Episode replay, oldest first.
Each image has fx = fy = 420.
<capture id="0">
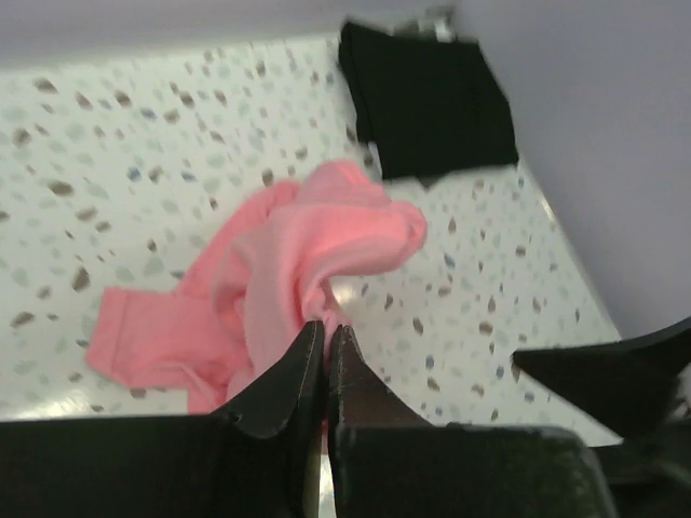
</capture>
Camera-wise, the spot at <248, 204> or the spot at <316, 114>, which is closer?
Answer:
spot at <248, 204>
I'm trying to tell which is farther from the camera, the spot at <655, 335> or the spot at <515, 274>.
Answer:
spot at <515, 274>
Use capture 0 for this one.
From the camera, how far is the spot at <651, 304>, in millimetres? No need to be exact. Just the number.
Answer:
605
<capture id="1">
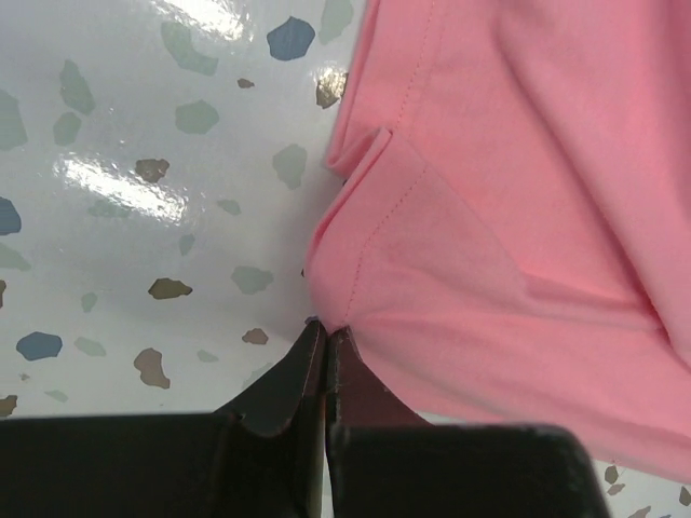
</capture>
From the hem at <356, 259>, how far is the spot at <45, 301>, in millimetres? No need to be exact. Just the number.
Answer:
115
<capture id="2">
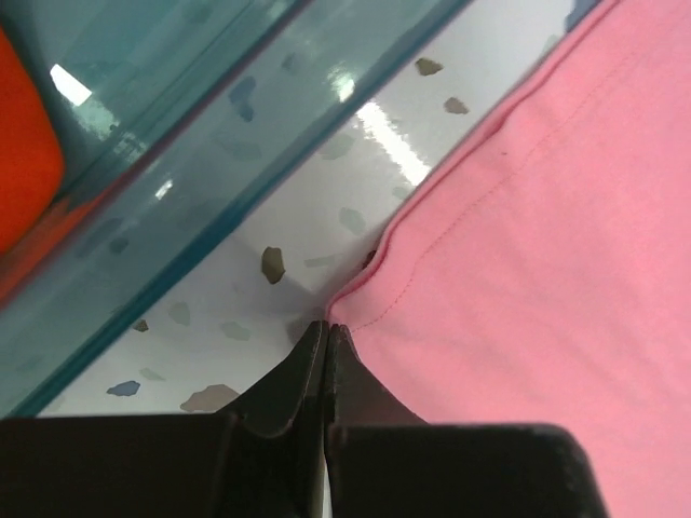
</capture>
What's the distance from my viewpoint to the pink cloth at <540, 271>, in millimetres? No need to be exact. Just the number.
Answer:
176
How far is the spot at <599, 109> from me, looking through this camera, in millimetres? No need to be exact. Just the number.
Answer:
154
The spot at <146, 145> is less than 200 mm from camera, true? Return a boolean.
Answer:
True
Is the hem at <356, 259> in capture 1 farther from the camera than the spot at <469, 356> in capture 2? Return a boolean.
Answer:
False
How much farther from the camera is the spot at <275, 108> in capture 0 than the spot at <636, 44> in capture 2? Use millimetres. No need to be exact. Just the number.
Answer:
402
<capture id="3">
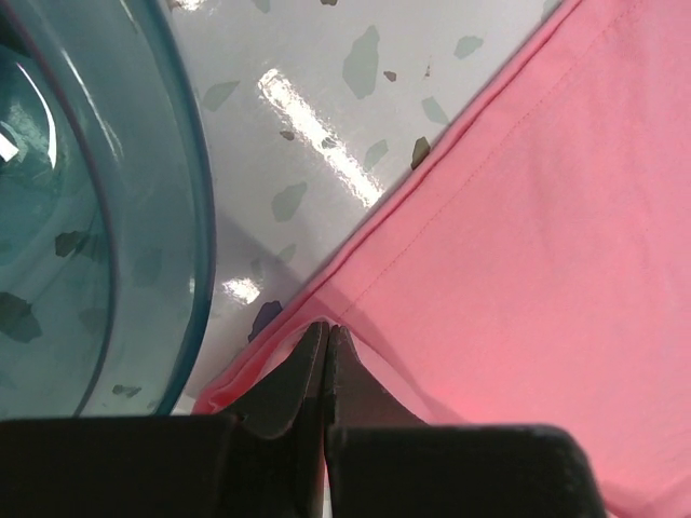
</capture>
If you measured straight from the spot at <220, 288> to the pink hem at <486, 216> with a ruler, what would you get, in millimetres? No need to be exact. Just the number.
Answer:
117
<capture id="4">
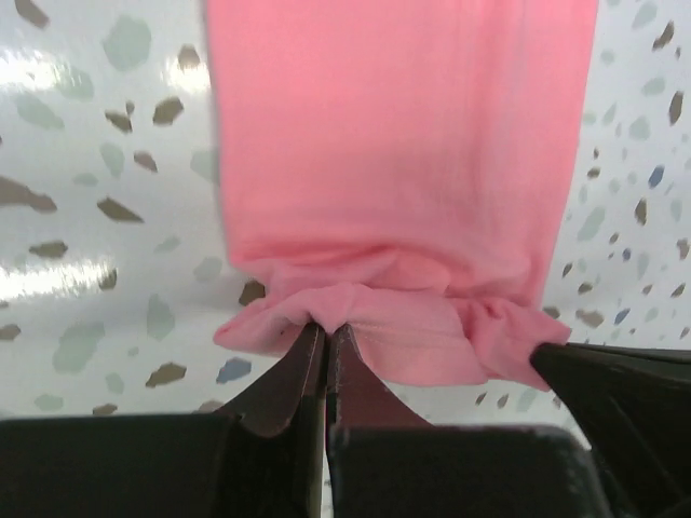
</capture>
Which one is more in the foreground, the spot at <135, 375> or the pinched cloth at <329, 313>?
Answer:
pinched cloth at <329, 313>
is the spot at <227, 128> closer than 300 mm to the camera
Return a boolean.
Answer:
True
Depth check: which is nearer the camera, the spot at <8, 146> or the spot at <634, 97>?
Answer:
spot at <8, 146>
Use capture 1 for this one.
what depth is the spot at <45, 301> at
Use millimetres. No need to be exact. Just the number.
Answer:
152
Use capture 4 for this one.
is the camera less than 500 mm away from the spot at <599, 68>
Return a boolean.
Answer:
True
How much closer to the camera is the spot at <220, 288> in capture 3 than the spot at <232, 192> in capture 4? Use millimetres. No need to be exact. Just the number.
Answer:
30
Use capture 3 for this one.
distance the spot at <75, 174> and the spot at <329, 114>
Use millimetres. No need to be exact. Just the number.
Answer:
83
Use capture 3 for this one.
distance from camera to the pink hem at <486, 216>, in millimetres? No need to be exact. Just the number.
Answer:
187
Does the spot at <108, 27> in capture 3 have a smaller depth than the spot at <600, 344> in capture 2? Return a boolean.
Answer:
True
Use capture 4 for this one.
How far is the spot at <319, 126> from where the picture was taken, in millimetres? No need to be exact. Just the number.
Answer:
191
